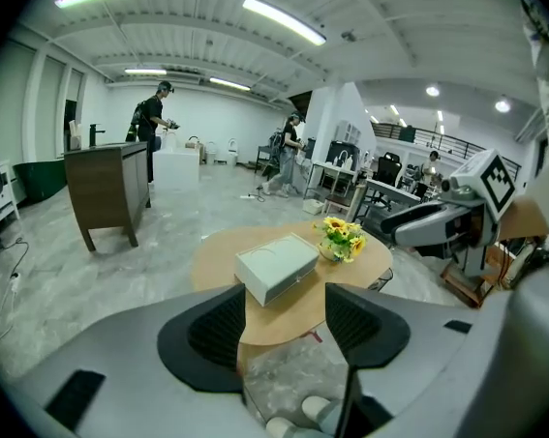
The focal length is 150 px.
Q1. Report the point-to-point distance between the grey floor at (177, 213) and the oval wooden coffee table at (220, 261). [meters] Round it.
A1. approximately 1.4m

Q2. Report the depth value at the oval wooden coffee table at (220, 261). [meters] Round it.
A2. approximately 0.5m

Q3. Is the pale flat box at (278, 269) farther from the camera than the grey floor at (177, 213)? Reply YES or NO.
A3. NO

